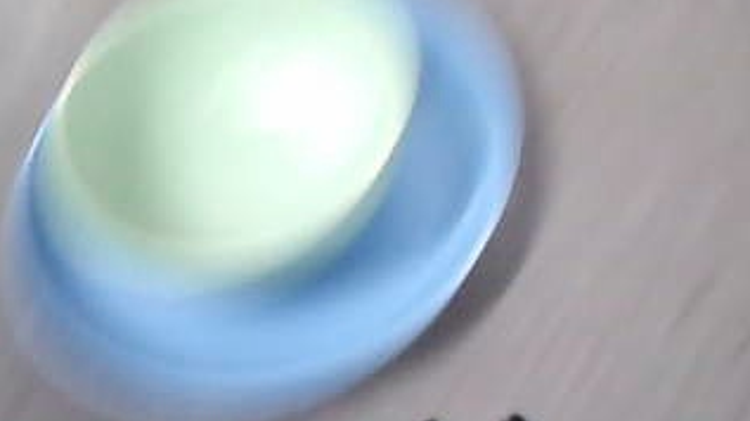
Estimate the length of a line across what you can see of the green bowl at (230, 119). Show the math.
Real size ≈ 12.4 cm
Edge pixels: (87, 49), (383, 167)
Apparent size = √((383 − 87)² + (167 − 49)²) = 319 px
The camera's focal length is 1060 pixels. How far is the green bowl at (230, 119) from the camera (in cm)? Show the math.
Depth = focal length × real size / apparent size = 1060 × 12.4 / 319 = 41.2 cm
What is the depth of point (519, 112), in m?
0.454
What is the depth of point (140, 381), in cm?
39.1
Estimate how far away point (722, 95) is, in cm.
45.0
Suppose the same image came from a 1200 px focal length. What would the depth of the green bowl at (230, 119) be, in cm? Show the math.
Depth = focal length × real size / apparent size = 1200 × 12.4 / 319 = 46.6 cm
